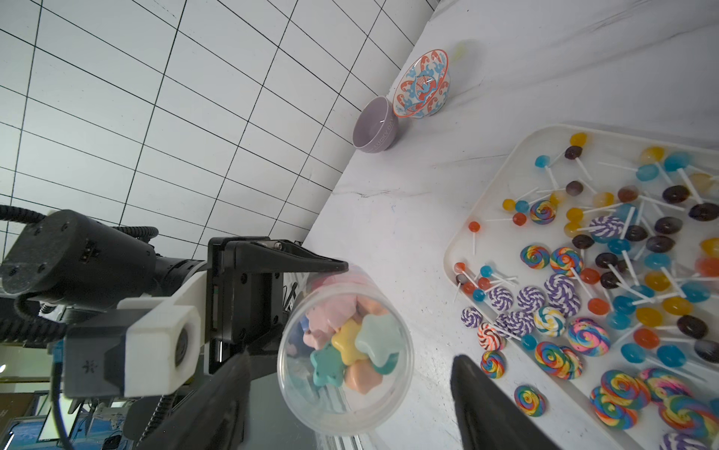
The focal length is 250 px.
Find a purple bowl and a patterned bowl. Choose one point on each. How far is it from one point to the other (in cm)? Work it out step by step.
Purple bowl: at (378, 135), depth: about 50.8 cm
Patterned bowl: at (423, 89), depth: about 50.9 cm
Difference in the image plane: about 12.6 cm
Depth difference = 50.9 - 50.8 = 0.1 cm
Distance = sqrt(difference in the image plane^2 + depth difference^2) = sqrt(12.6^2 + 0.1^2) = 12.6 cm
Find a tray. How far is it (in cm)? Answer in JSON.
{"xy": [503, 238], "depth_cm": 32.1}
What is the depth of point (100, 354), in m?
0.112
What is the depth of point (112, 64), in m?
0.466
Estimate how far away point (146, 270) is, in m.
0.205
